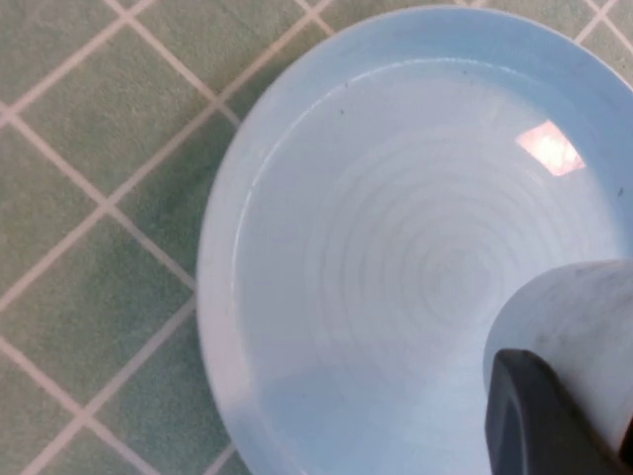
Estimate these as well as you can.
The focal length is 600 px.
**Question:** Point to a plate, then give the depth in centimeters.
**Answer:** (376, 257), 22.1cm

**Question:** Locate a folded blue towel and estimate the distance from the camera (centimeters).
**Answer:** no folded blue towel in view

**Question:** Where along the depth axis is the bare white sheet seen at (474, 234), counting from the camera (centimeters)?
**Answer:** no bare white sheet in this image

